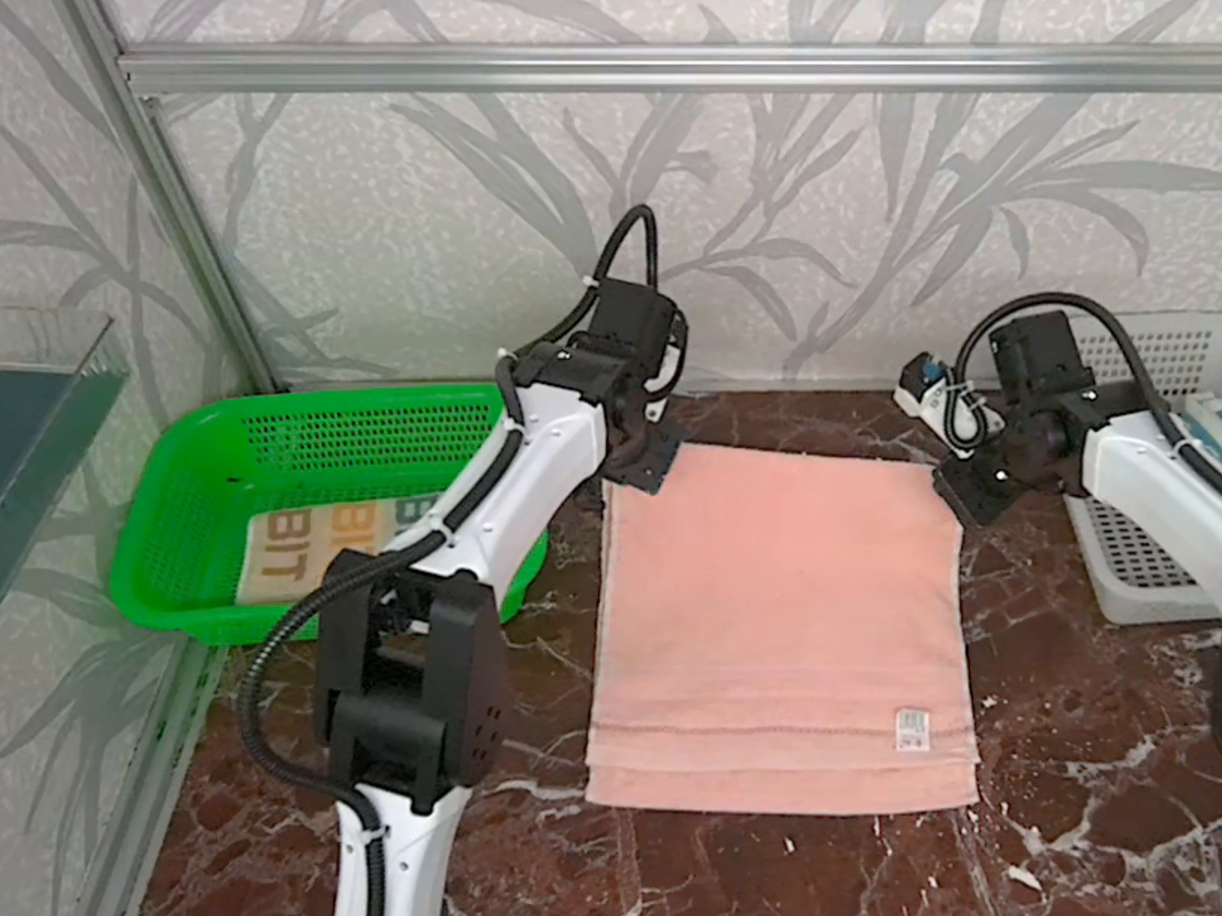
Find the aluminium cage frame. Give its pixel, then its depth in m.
(155, 77), 0.955 m
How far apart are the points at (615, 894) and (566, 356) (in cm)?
43.3
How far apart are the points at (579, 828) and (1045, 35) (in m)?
0.79
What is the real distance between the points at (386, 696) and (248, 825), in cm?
42.0
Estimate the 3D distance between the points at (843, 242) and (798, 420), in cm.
20.0
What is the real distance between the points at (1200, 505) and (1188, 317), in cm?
62.7
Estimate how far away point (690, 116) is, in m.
1.03
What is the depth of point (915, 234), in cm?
114.0
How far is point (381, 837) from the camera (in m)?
0.61
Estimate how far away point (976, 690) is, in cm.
99.4
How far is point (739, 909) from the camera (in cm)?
87.6
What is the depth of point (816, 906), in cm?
87.5
